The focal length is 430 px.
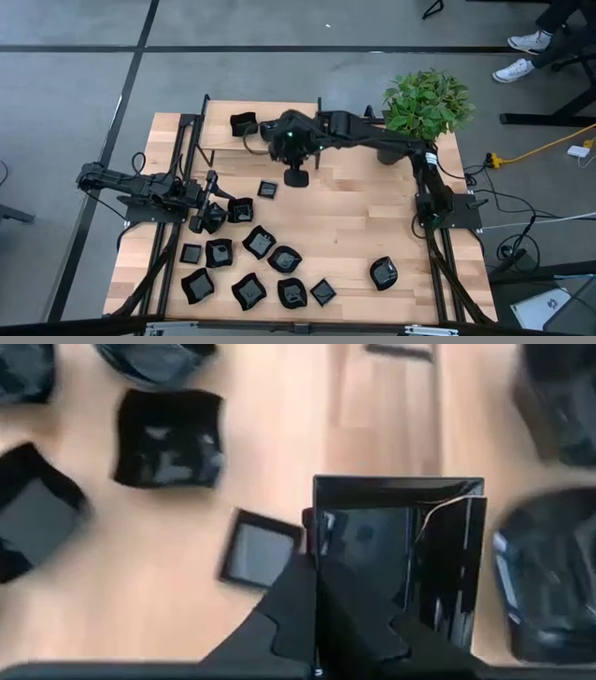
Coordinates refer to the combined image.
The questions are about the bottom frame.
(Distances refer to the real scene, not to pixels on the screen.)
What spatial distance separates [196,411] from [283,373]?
0.336ft

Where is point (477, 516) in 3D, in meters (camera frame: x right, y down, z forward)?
(0.047, 0.001, 0.117)

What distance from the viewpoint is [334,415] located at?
1.370 ft

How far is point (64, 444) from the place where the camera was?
36.8cm

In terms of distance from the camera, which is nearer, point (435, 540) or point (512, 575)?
point (435, 540)

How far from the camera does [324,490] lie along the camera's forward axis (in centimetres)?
10.5

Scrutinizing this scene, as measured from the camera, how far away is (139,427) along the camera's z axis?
0.362 m

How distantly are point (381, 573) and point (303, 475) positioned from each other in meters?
0.290

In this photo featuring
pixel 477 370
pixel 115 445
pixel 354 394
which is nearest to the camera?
pixel 477 370

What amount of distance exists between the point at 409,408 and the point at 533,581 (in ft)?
0.846

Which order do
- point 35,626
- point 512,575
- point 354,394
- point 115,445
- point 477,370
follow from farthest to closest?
1. point 354,394
2. point 115,445
3. point 35,626
4. point 477,370
5. point 512,575

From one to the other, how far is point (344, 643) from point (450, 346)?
0.251 meters

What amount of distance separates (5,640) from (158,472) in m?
0.176

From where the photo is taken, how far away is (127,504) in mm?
362

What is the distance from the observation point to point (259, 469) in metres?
0.391

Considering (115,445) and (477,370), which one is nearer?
(477,370)

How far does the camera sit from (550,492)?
0.228 m

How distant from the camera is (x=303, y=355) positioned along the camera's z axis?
430 millimetres

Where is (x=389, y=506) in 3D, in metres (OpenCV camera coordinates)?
(0.023, -0.001, 0.110)

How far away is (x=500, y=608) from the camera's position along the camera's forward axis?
231 millimetres

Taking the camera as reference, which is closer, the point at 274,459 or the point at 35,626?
the point at 35,626

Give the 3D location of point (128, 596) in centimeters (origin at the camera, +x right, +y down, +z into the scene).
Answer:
(-13.8, 6.9, 34.2)

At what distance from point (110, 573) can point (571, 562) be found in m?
0.315
